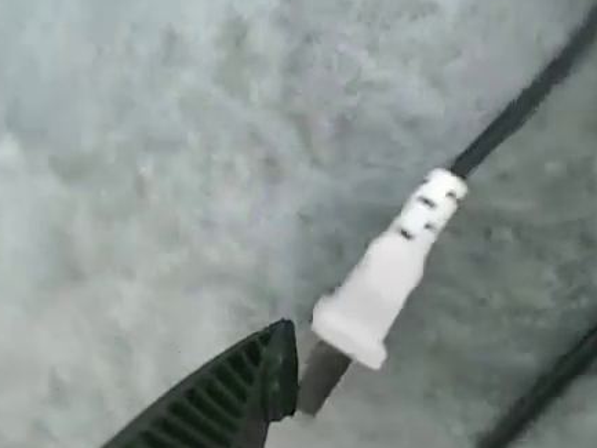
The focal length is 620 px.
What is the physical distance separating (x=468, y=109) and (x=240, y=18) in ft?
0.163

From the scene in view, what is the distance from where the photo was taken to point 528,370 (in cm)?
12.8

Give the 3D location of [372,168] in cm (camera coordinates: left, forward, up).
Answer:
(-1.5, 12.8, 1.1)

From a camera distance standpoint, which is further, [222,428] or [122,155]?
[122,155]

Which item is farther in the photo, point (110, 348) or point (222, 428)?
point (110, 348)

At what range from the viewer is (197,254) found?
13.4cm

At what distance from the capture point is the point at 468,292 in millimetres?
128

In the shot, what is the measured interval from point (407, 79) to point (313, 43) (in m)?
0.020

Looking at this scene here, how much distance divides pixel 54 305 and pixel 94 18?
6.1 centimetres

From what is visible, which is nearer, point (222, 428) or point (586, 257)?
point (222, 428)

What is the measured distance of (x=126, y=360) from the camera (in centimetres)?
13.7

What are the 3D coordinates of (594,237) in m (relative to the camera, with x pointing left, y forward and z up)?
(-0.061, 0.124, -0.003)

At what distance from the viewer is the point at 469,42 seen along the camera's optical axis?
0.124 m

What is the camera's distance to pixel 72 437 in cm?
14.0

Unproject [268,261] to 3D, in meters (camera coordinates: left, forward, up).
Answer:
(0.006, 0.132, -0.008)

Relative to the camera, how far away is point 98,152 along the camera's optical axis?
0.134 m

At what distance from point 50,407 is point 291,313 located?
2.26 inches

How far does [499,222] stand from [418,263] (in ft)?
0.065

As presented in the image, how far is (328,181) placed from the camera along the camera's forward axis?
0.424 ft

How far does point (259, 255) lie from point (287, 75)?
0.038 meters

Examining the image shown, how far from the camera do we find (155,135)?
133 mm
